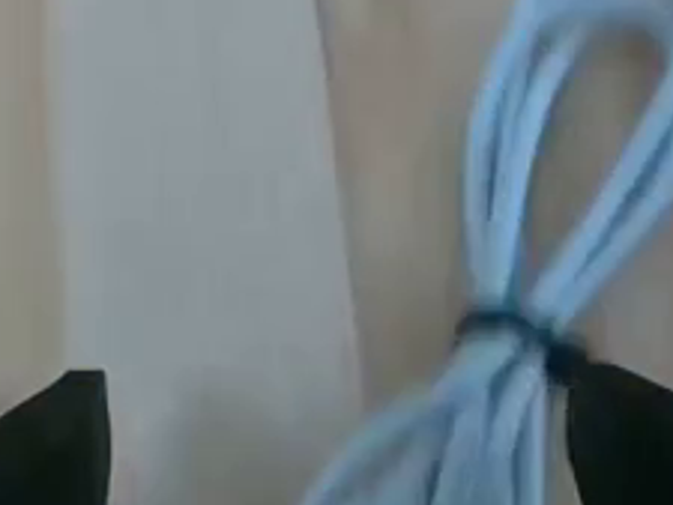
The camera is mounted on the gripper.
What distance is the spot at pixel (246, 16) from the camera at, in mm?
152
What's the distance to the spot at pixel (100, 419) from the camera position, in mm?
97
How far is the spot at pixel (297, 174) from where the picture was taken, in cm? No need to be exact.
15
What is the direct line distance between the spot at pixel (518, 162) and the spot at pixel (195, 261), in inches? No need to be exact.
2
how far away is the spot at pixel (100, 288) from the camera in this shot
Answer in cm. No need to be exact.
14
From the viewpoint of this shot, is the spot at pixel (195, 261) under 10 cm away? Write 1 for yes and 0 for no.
0
